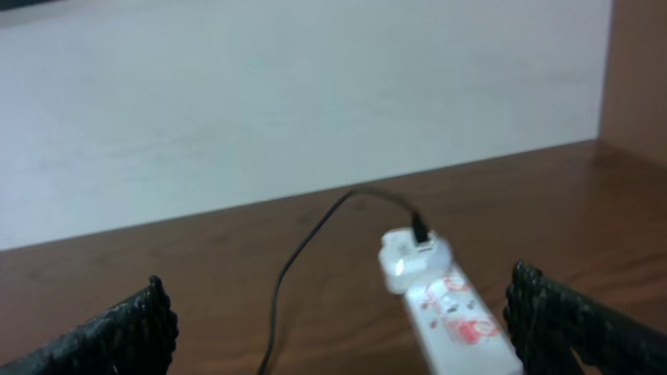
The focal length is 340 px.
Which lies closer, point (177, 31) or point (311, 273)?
point (311, 273)

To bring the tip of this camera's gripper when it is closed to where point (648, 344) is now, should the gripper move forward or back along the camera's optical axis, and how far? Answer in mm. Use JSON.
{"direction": "back", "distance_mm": 38}

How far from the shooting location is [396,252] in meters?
0.344

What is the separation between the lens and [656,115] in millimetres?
500

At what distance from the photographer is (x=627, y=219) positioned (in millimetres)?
422

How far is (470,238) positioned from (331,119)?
29.3cm

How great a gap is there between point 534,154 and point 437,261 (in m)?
0.420

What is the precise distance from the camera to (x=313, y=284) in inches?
16.17

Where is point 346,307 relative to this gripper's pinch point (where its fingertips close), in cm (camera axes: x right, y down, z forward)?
(1.8, 9.8, 27.4)

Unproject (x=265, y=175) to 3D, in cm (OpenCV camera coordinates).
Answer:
(-11.8, -1.9, 61.6)

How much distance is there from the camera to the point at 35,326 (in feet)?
1.387

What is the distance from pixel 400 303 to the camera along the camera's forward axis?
14.22 inches

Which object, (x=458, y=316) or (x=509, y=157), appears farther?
(x=509, y=157)

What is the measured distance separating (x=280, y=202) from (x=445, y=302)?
1.214 feet

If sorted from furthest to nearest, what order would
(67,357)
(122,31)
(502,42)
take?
(502,42) → (122,31) → (67,357)

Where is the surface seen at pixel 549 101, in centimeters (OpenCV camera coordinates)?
(39.2, -15.1, 59.9)

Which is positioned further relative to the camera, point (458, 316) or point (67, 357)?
point (458, 316)

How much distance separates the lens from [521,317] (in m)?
0.087

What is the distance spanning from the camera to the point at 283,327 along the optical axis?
358mm

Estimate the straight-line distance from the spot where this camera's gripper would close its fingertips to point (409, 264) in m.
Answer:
0.252

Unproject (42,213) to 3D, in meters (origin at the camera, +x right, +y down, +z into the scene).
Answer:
(-0.525, 0.049, 0.610)

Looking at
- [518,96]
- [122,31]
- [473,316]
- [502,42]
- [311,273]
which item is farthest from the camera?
[518,96]

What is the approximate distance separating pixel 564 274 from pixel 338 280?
0.812 ft

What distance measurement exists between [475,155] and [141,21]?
600 mm

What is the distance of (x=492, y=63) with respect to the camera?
0.563 m

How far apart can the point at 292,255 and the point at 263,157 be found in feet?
0.682

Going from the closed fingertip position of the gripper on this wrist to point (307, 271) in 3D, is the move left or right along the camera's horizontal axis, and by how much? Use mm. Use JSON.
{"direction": "left", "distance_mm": 28}
